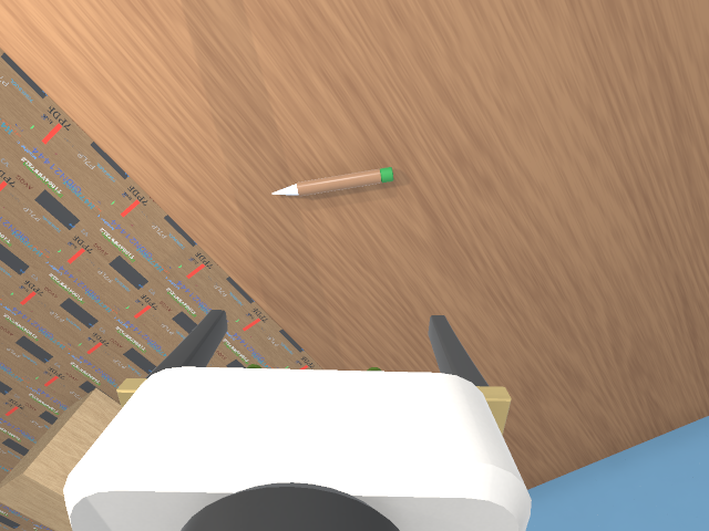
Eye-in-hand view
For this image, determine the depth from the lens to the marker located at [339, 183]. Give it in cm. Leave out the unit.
41.3
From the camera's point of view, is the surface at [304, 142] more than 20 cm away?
Yes
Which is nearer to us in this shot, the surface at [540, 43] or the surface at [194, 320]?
surface at [540, 43]
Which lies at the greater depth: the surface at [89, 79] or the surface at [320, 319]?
surface at [320, 319]
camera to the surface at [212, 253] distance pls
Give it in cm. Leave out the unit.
46.8
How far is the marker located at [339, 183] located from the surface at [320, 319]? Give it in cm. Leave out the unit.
20.2
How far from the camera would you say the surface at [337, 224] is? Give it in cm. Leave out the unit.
45.2
